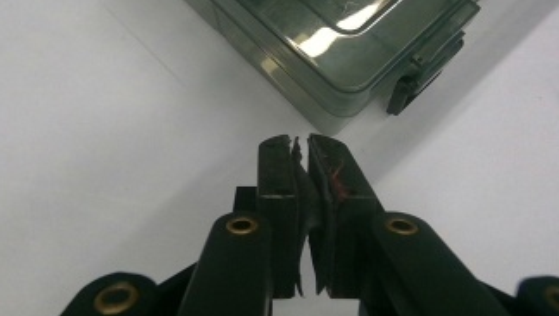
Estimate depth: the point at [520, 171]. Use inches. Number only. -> 5.7
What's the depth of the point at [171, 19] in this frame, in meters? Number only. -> 0.158
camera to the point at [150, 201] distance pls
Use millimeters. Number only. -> 139
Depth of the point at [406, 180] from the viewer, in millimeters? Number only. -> 142
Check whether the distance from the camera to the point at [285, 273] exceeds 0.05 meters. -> yes
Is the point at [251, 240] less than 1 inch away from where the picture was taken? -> no
